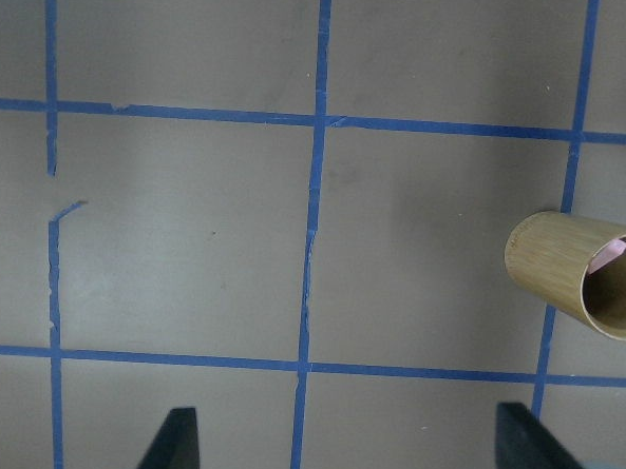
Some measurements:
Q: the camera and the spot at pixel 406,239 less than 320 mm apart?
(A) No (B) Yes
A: (A)
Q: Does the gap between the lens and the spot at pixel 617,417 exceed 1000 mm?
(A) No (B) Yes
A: (A)
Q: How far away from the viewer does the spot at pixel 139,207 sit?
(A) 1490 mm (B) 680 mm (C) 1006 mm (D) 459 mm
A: (D)
